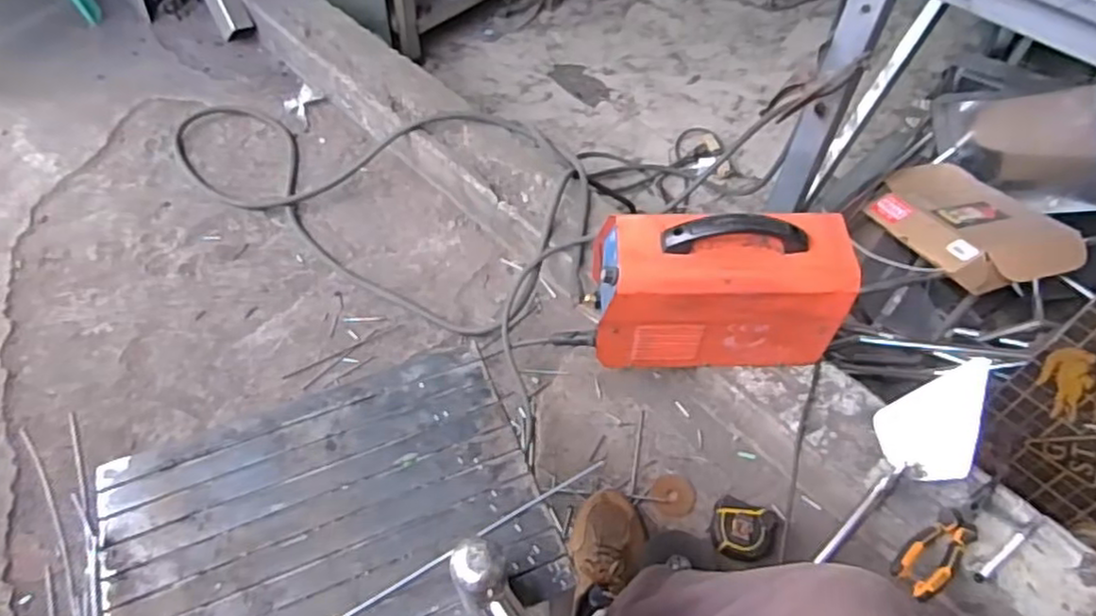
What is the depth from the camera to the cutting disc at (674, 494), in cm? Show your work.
Opposite edges: (646, 496), (696, 496)
Actual size across the view ≈ 7.3 cm
Size in the image = 696 - 646 = 50 px
Focal length ≈ 680 px
Distance from the camera = focal length · actual size / size in the image = 680 · 7.3 / 50 = 99.3 cm
